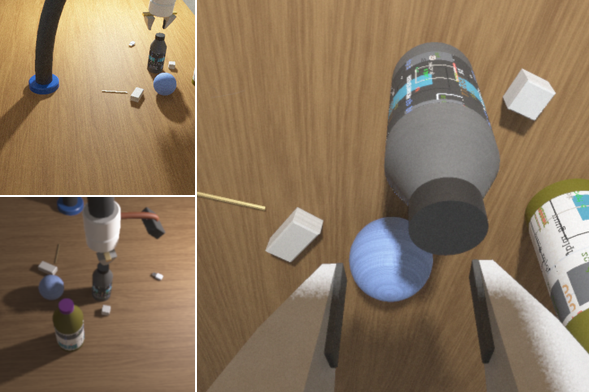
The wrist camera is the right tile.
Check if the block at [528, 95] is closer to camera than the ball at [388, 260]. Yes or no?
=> yes
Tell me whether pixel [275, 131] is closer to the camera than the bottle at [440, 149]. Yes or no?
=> no
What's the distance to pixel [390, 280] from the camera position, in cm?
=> around 26.0 centimeters
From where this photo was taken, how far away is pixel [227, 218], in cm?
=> around 31.5 centimeters
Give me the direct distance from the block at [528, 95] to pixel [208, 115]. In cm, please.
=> around 20.7 centimeters
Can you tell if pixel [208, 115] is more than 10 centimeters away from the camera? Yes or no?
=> yes
